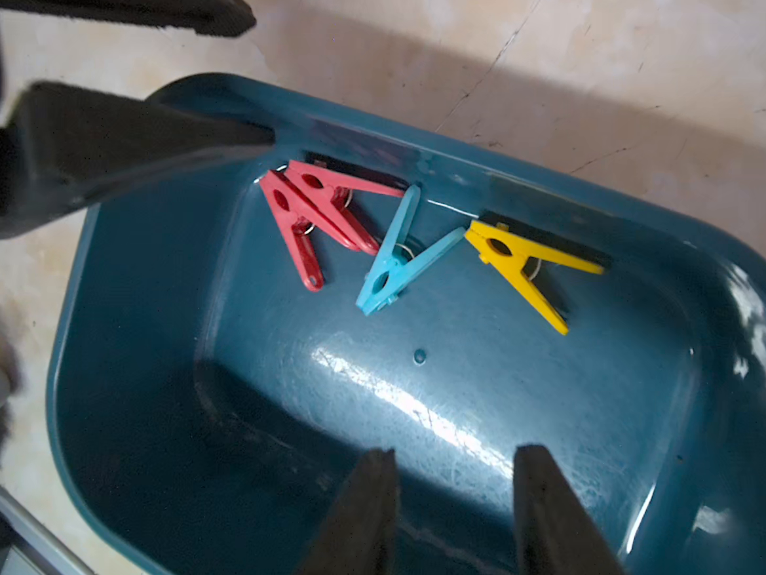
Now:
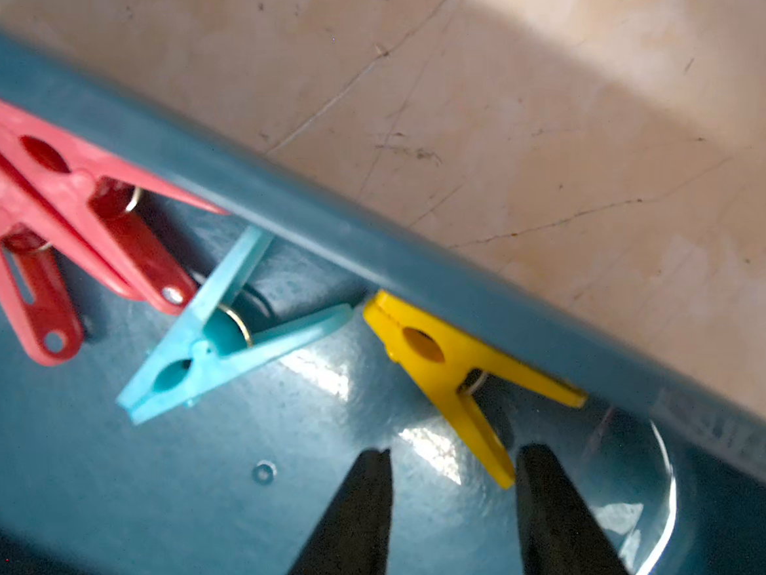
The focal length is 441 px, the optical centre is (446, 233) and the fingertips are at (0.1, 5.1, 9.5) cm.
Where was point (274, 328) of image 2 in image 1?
[425, 250]
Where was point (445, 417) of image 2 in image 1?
[520, 293]
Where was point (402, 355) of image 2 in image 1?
[489, 256]
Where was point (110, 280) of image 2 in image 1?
[343, 240]
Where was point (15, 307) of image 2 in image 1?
[298, 261]
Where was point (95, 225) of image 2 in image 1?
[334, 212]
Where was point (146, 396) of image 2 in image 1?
[369, 298]
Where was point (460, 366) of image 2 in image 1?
[522, 255]
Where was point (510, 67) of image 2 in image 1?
[534, 88]
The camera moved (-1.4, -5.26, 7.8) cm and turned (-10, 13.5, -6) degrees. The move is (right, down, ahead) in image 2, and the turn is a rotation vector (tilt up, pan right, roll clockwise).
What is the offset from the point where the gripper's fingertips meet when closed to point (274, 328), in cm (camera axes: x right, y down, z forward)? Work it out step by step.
Match in image 1: (425, 250)
Lens distortion: small
Without the rotation = (425, 250) rotated by (10, -13.5, 6) degrees = (319, 163)
Parallax in y = 163 − 328 = -165 px
Pixels from centre = 163 − 233 = -70 px
Depth = (focal length × move down − pixels from centre × move ahead) / parallax = (441 × (-5.26) − (-70) × 7.8) / (-165) = (-2319.66 − (-546)) / (-165) = -1773.66 / (-165) = 10.7 cm
Right of the camera ≈ -4.2 cm
Down from the camera ≈ 2.1 cm
From the fingertips = (right, down, depth) − fingertips = (-4.2, 2.1, 10.7) − (0.1, 5.1, 9.5) = (-4.3, -3.0, 1.2) cm
Would closing now pinch that exact spot? no
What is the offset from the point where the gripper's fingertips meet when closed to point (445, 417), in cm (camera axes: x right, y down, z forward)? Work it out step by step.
Match in image 1: (520, 293)
Lens distortion: small
Without the rotation = (520, 293) rotated by (10, -13.5, 6) degrees = (413, 217)
Parallax in y = 217 − 417 = -200 px
Pixels from centre = 217 − 233 = -16 px
Depth = (focal length × move down − pixels from centre × move ahead) / parallax = (441 × (-5.26) − (-16) × 7.8) / (-200) = (-2319.66 − (-124.8)) / (-200) = -2194.86 / (-200) = 11.0 cm
Right of the camera ≈ 0.0 cm
Down from the camera ≈ 4.3 cm
From the fingertips = (right, down, depth) − fingertips = (0.0, 4.3, 11.0) − (0.1, 5.1, 9.5) = (-0.1, -0.8, 1.5) cm
Would closing now pinch that exact spot? no
